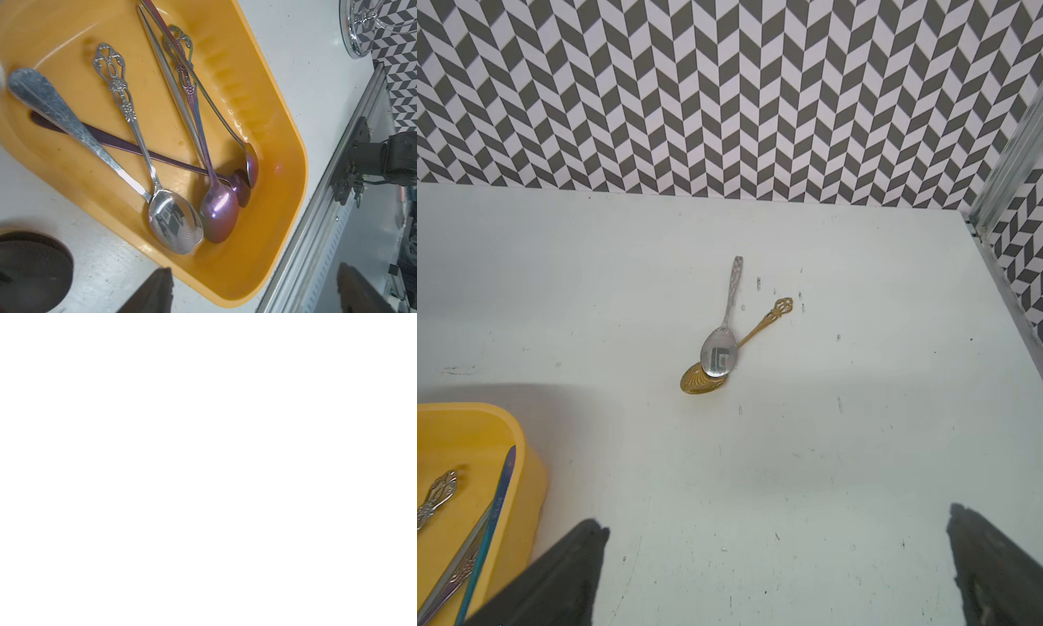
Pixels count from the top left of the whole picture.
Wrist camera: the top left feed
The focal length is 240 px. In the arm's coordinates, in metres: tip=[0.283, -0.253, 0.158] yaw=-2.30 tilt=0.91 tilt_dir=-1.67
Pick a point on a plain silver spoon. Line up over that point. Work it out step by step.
Plain silver spoon: pixel (88, 137)
Going straight down, the gripper lands at: (119, 207)
Offset right in the image ≈ -0.022 m
Offset up in the image ≈ 0.052 m
Image right, in the arm's axes = (cos(yaw), sin(yaw)) = (cos(-2.30), sin(-2.30)) = (-0.666, -0.746)
Image up, in the arm's axes = (-sin(yaw), cos(yaw)) = (0.746, -0.666)
Move = offset right * image right + offset up * image up = -0.022 * (-0.666, -0.746) + 0.052 * (0.746, -0.666) = (0.053, -0.018) m
Target = tip + move = (0.283, -0.253) + (0.053, -0.018) = (0.336, -0.271) m
Length of the move = sqrt(0.053^2 + (-0.018)^2) = 0.056 m
Already lined up (within 0.02 m)? 0.056 >= 0.02, so no
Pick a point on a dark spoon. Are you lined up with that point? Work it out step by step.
Dark spoon: pixel (13, 275)
Going straight down, the gripper lands at: (119, 207)
Offset right in the image ≈ -0.060 m
Offset up in the image ≈ -0.024 m
Image right, in the arm's axes = (cos(yaw), sin(yaw)) = (cos(-2.30), sin(-2.30)) = (-0.666, -0.746)
Image up, in the arm's axes = (-sin(yaw), cos(yaw)) = (0.746, -0.666)
Move = offset right * image right + offset up * image up = -0.060 * (-0.666, -0.746) + (-0.024) * (0.746, -0.666) = (0.022, 0.061) m
Target = tip + move = (0.283, -0.253) + (0.022, 0.061) = (0.305, -0.192) m
Length of the move = sqrt(0.022^2 + 0.061^2) = 0.065 m
Lined up (within 0.02 m)? 0.065 >= 0.02, so no
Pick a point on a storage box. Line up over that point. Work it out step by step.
Storage box: pixel (2, 30)
Going straight down, the gripper lands at: (119, 207)
Offset right in the image ≈ -0.066 m
Offset up in the image ≈ 0.094 m
Image right, in the arm's axes = (cos(yaw), sin(yaw)) = (cos(-2.30), sin(-2.30)) = (-0.666, -0.746)
Image up, in the arm's axes = (-sin(yaw), cos(yaw)) = (0.746, -0.666)
Move = offset right * image right + offset up * image up = -0.066 * (-0.666, -0.746) + 0.094 * (0.746, -0.666) = (0.114, -0.013) m
Target = tip + move = (0.283, -0.253) + (0.114, -0.013) = (0.397, -0.266) m
Length of the move = sqrt(0.114^2 + (-0.013)^2) = 0.115 m
Already lined up (within 0.02 m)? 0.115 >= 0.02, so no
